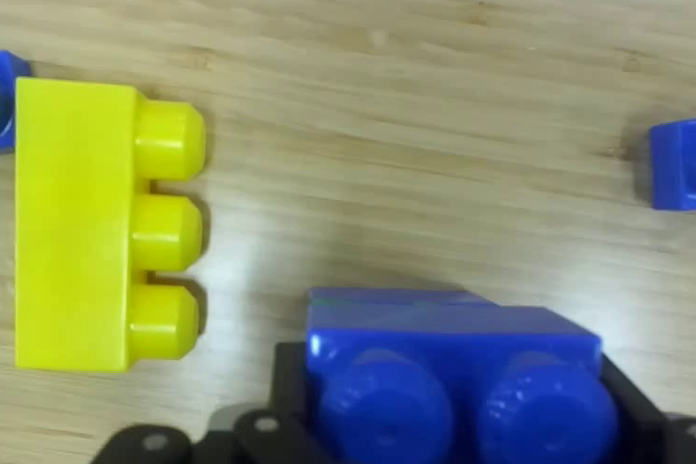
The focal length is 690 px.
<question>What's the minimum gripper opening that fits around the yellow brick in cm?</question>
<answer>6.1 cm</answer>
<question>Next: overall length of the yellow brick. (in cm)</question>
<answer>9.6 cm</answer>
